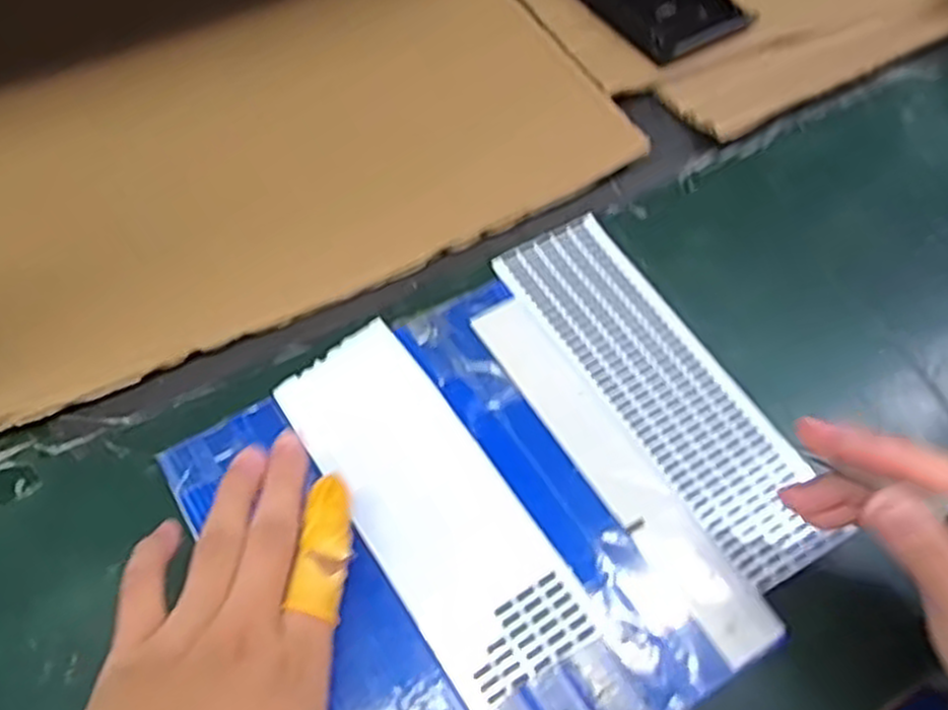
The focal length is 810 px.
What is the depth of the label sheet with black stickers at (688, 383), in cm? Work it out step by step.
Edge pixels: (544, 234), (812, 563)
Actual size: about 20.7 cm
Apparent size = sqrt((812 - 544)^2 + (563 - 234)^2) = 424 px
Depth = focal length * actual size / apparent size = 810 * 20.7 / 424 = 39.5 cm
